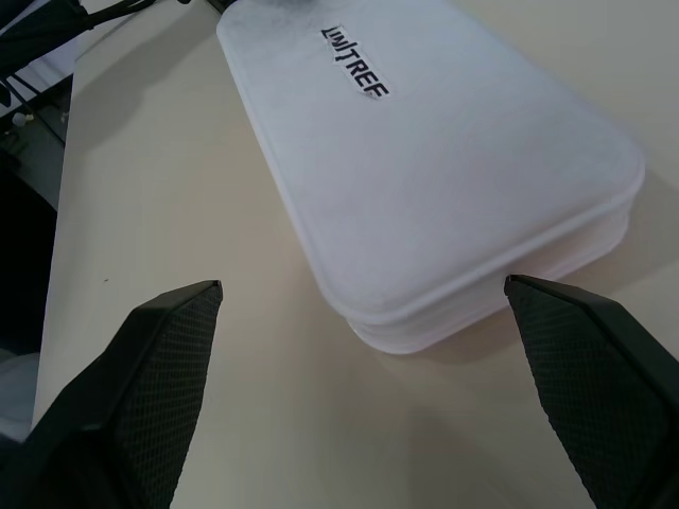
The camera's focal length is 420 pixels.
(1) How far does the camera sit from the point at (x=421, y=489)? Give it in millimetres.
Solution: 110
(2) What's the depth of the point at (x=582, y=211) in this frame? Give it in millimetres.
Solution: 96
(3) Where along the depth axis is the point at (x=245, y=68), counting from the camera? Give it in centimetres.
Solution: 17.6
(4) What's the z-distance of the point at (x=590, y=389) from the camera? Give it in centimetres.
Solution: 6.8
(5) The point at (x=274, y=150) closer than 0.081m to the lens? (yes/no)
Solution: no
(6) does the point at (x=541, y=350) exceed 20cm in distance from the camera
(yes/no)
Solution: no
